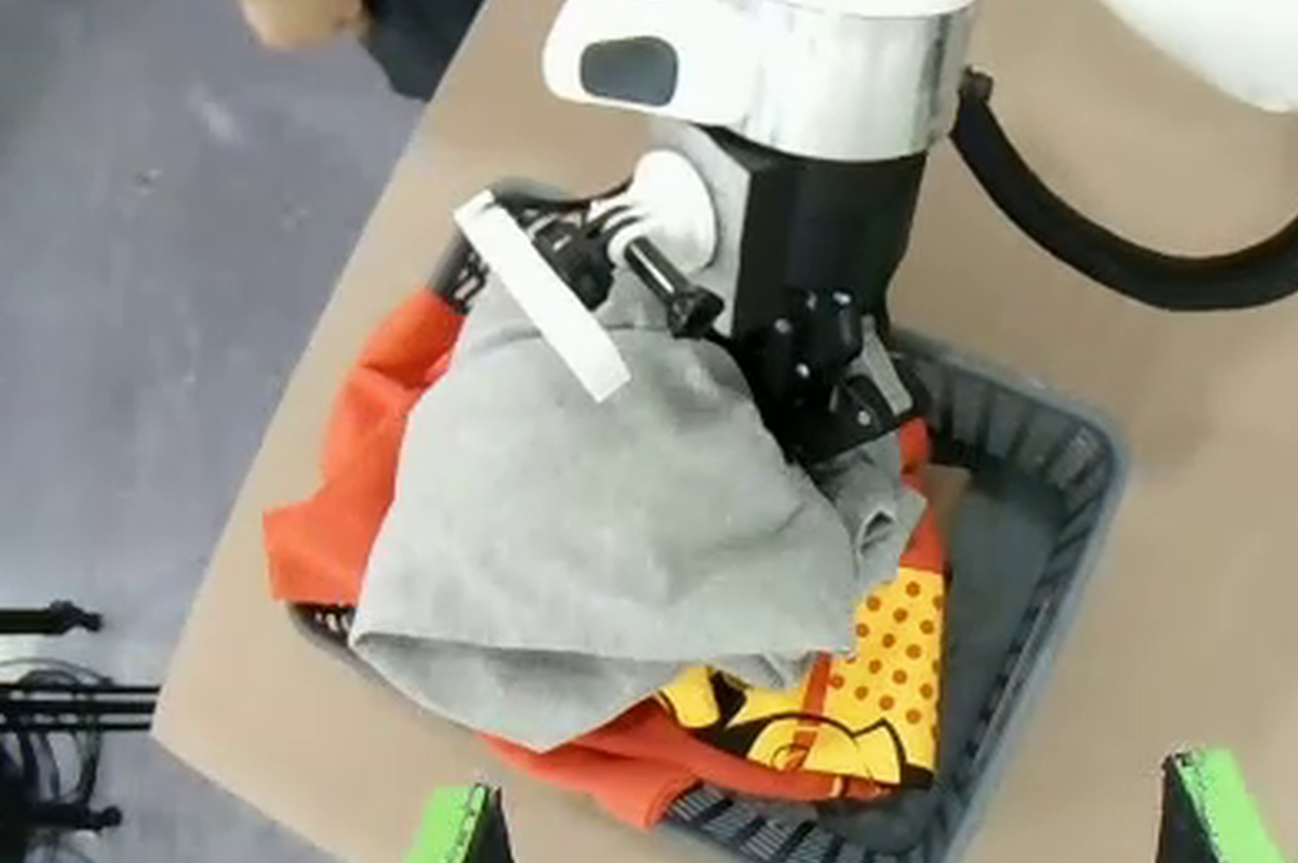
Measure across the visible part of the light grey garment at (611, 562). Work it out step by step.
True span ≈ 14.9 cm
Edge pixels: (510, 739), (729, 359)
Apparent span = √((729 - 510)² + (739 - 359)²) = 439 px
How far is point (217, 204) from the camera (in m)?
1.667
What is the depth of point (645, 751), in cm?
44.4
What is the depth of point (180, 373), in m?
1.623
